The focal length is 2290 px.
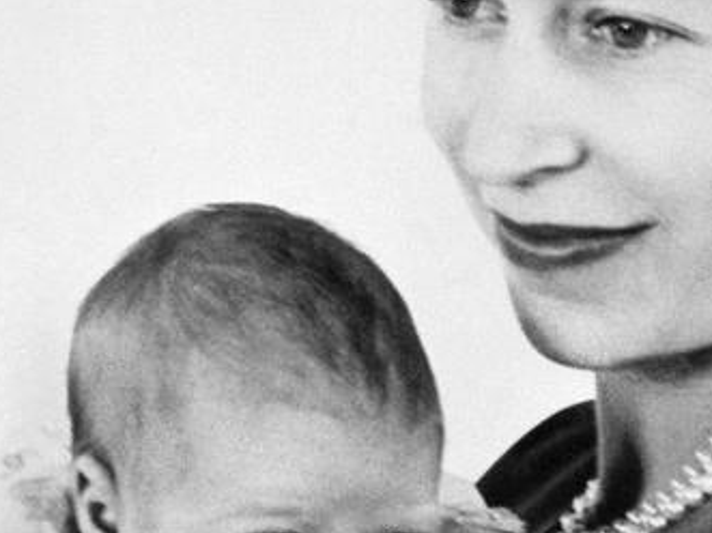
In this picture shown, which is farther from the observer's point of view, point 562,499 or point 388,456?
point 562,499

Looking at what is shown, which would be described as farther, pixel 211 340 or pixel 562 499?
pixel 562 499

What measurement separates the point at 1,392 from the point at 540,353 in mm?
257

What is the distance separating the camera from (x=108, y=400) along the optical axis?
960 mm

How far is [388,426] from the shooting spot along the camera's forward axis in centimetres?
95

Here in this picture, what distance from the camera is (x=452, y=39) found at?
38.1 inches

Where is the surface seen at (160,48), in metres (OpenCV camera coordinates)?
(-0.09, -0.11, 1.10)

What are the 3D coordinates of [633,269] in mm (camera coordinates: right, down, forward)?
(114, 1, 934)

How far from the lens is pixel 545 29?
913 millimetres

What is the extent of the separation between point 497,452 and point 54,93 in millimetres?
281

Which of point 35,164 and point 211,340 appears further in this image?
point 35,164

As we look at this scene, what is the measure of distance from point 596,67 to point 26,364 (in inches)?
13.0

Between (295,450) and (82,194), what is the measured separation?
0.22m

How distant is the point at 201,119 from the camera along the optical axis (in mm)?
1098

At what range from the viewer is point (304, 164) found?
109 centimetres

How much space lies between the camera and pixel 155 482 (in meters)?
0.95

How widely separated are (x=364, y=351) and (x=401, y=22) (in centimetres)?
21

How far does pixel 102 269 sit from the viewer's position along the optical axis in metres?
1.06

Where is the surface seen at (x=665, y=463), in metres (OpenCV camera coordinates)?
(0.14, 0.09, 1.00)

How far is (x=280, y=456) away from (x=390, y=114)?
23cm

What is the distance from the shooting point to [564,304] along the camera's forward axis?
95 centimetres
